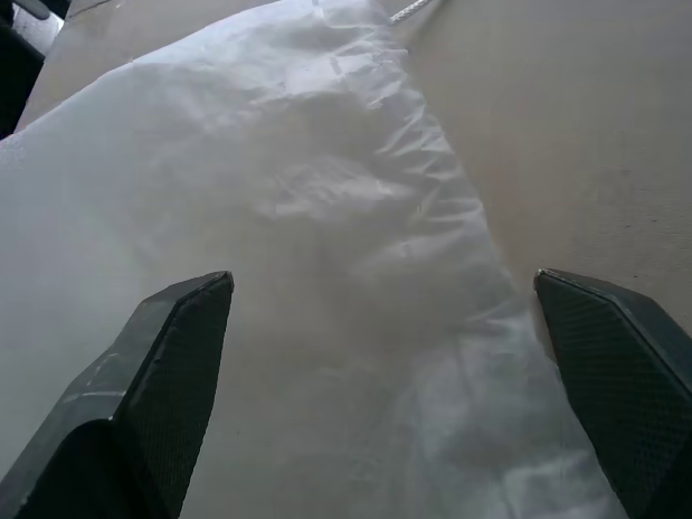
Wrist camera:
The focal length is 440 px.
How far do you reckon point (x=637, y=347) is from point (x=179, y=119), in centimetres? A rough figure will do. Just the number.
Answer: 13
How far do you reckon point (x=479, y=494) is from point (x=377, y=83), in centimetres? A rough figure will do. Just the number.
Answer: 11
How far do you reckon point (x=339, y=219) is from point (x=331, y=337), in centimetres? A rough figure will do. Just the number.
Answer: 3
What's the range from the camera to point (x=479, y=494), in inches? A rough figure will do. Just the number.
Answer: 3
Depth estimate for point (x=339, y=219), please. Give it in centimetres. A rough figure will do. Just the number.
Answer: 12
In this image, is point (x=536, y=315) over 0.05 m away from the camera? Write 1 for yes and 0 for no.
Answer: 1
